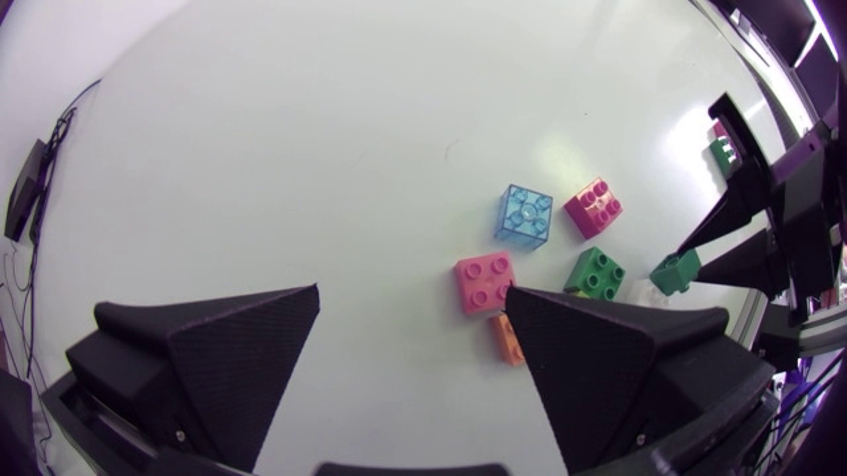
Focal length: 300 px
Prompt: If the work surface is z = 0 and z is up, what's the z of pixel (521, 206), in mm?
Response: 19 millimetres

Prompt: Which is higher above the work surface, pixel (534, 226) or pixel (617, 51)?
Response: pixel (534, 226)

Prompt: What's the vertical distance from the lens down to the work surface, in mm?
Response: 186 millimetres

